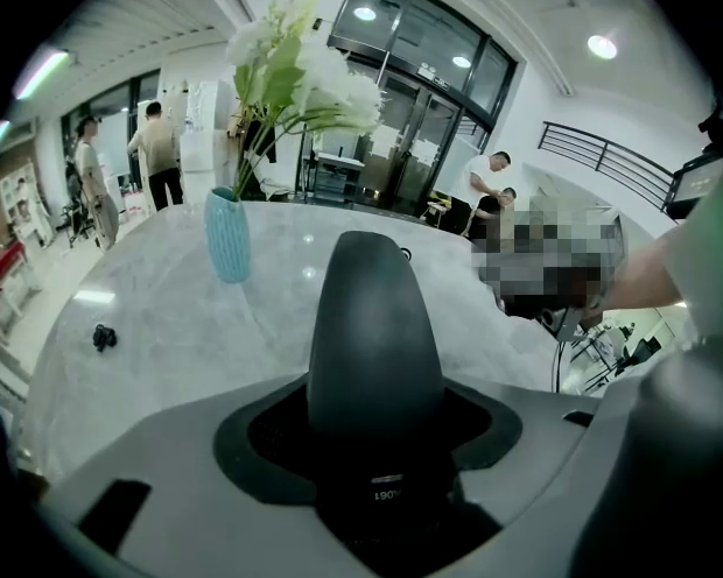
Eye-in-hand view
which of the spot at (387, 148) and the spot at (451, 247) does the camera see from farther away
The spot at (387, 148).
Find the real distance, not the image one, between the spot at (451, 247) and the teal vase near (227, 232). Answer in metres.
Approximately 0.61m.
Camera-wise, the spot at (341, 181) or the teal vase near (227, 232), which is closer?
The teal vase near (227, 232).
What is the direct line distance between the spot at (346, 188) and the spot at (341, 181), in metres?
Approximately 0.16m.
